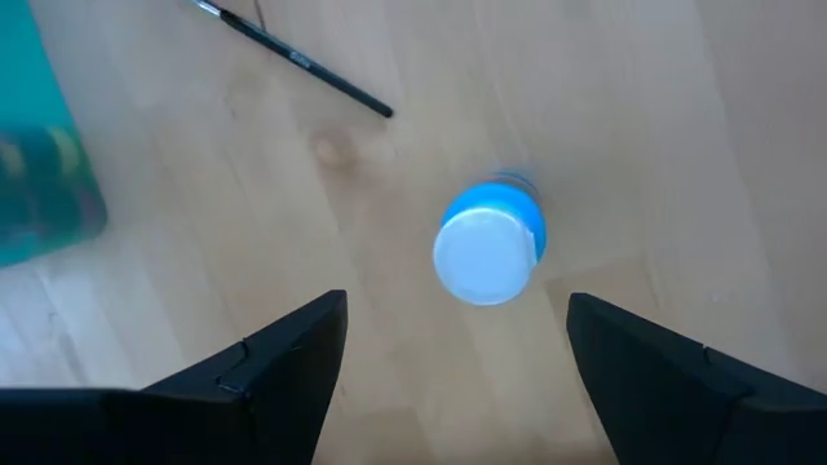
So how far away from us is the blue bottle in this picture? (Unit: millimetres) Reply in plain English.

I'd say 111 millimeters.

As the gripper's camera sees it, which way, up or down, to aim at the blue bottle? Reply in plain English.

Up, in its own frame.

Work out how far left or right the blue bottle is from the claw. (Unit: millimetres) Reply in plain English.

For the blue bottle: 10 millimeters to the right.

